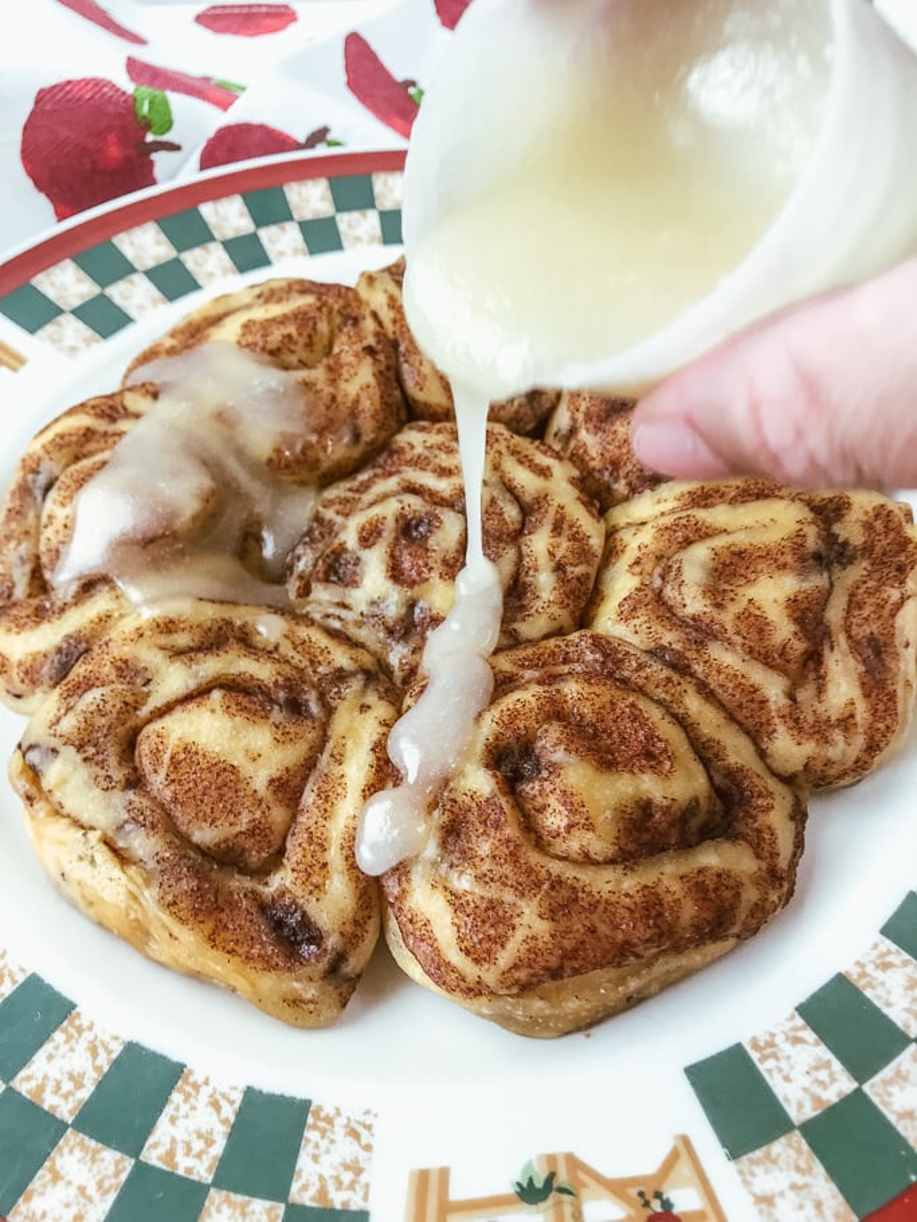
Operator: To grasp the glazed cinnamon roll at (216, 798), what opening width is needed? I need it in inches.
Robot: 2.7 in
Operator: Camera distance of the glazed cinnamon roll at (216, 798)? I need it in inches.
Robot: 11.5 in
